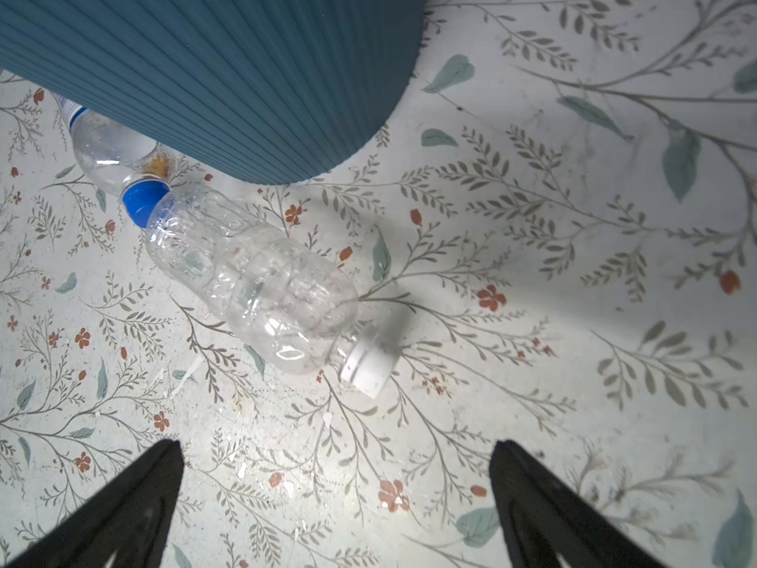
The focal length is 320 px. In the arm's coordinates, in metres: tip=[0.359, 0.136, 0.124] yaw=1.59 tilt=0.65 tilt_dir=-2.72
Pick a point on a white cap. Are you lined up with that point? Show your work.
White cap: at (371, 366)
Going straight down, the gripper lands at: (374, 399)
Offset right in the picture ≈ 0.000 m
Offset up in the picture ≈ 0.016 m
Picture right, in the arm's axes = (cos(yaw), sin(yaw)) = (cos(1.59), sin(1.59)) = (-0.019, 1.000)
Picture up, in the arm's axes = (-sin(yaw), cos(yaw)) = (-1.000, -0.019)
Move = offset right × picture right + offset up × picture up = 0.000 × (-0.019, 1.000) + 0.016 × (-1.000, -0.019) = (-0.016, 0.000) m
Goal = tip + move = (0.359, 0.136) + (-0.016, 0.000) = (0.343, 0.136) m
Length of the move = √((-0.016)² + 0.000²) = 0.016 m
Lined up (within 0.02 m)? 0.016 < 0.02, so yes
